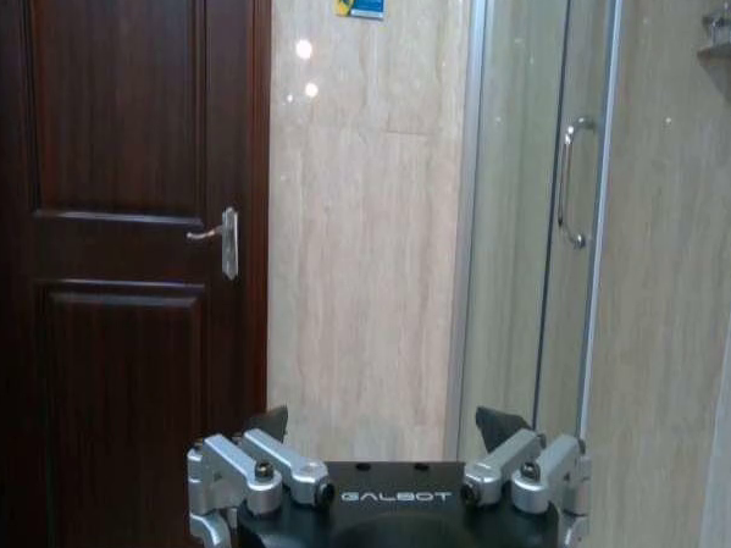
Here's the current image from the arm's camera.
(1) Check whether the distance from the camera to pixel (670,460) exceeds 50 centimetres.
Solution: yes
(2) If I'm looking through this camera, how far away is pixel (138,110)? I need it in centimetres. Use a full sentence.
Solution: The camera is separated from pixel (138,110) by 105.7 centimetres.
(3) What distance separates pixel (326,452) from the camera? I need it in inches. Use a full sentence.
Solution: The estimated depth of pixel (326,452) from the camera is 42.6 inches.
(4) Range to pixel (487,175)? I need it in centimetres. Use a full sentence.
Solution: In this image, the depth of pixel (487,175) is roughly 103.1 centimetres.
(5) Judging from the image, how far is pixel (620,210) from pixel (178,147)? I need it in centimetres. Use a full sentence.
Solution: Pixel (620,210) and pixel (178,147) are 123.9 centimetres apart.
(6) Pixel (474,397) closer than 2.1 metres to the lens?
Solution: yes
